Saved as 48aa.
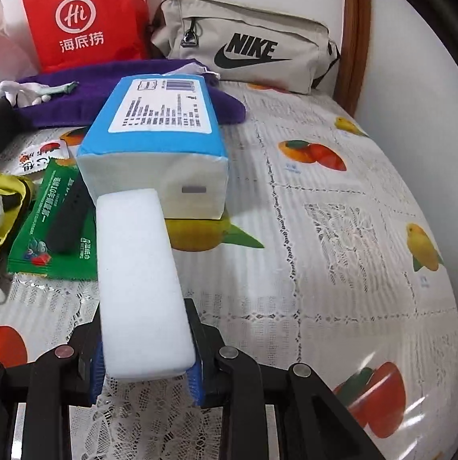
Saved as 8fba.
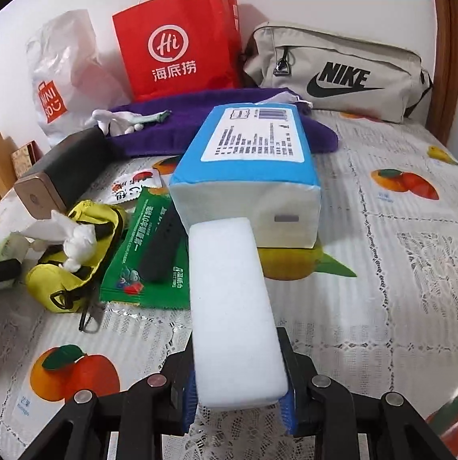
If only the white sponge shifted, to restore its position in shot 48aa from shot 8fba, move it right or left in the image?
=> left
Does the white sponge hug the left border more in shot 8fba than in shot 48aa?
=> no
